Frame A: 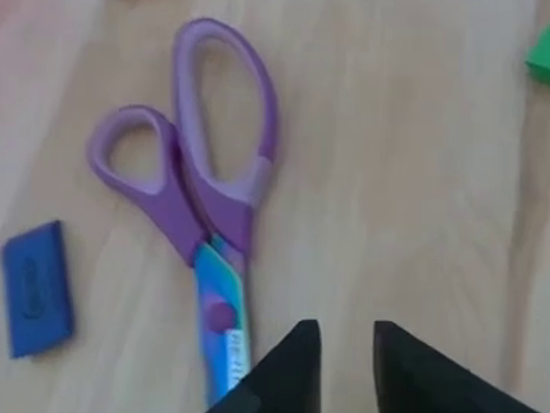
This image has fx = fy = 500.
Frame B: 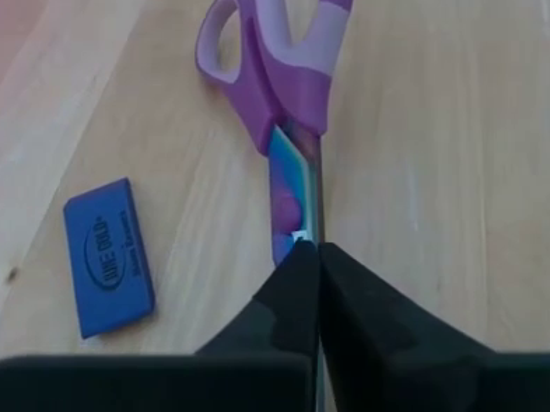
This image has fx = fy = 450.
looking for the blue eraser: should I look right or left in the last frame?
left

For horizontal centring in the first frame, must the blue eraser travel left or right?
right

